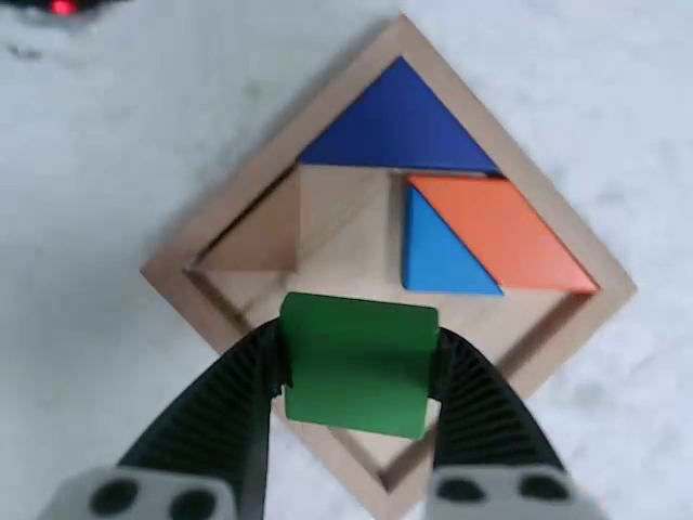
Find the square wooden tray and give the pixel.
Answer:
(185, 265)

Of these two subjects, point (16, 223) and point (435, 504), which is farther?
point (16, 223)

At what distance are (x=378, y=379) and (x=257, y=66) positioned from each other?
4.55 inches

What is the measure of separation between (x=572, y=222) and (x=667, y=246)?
43mm

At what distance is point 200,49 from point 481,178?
0.108 metres

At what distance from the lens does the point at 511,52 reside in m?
0.180

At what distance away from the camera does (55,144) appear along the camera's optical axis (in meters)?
0.169

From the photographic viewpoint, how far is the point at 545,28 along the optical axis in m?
0.180

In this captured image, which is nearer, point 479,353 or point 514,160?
point 479,353

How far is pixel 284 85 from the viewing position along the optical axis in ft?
0.569

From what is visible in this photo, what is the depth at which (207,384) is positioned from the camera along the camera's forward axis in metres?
0.101

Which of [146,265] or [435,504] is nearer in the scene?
[435,504]

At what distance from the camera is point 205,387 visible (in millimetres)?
100

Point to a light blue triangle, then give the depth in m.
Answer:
[433,255], 0.176 m

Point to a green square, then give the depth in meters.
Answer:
(357, 363), 0.120 meters

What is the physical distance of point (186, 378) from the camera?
0.594 ft

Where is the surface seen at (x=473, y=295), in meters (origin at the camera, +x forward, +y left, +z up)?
(0.185, -0.050, -0.016)

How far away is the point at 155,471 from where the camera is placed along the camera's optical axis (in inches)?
3.06

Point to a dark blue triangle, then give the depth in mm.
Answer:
(395,120), 170 mm

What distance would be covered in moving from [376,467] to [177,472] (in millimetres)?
127

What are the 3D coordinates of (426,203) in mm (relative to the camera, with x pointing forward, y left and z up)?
(173, -30, 17)

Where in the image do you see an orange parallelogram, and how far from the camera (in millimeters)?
[504,232], 177 millimeters
